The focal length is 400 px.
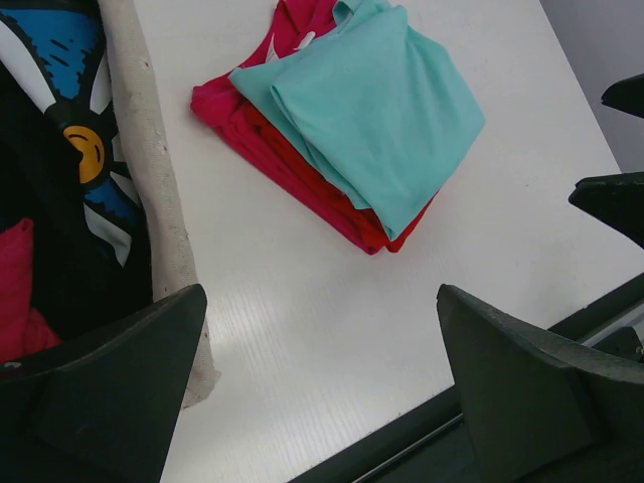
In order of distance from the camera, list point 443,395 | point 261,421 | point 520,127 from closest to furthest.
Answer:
point 261,421
point 443,395
point 520,127

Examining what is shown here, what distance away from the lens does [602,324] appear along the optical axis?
1.757 feet

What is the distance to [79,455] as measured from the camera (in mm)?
75

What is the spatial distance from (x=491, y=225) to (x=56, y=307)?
1.528ft

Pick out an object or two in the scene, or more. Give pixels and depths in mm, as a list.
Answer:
- table (302, 352): 374 mm
- red shirt (302, 181): 399 mm
- teal shirt (372, 111): 381 mm

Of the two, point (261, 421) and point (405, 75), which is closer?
point (261, 421)

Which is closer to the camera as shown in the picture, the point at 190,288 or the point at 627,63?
the point at 190,288

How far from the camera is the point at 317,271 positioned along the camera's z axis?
399mm

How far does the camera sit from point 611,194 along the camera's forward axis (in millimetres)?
166

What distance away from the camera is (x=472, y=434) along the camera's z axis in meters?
0.117

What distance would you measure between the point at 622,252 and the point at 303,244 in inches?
19.99

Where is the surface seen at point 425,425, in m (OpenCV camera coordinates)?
(0.104, 0.182, 0.404)

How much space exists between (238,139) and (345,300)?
19.1 cm

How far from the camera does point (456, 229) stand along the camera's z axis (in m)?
0.478

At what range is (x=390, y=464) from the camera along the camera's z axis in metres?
0.382

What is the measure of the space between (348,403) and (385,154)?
0.239 meters

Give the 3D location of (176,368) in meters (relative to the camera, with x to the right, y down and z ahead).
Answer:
(-0.046, 0.037, 0.122)

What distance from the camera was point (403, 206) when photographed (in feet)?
1.227
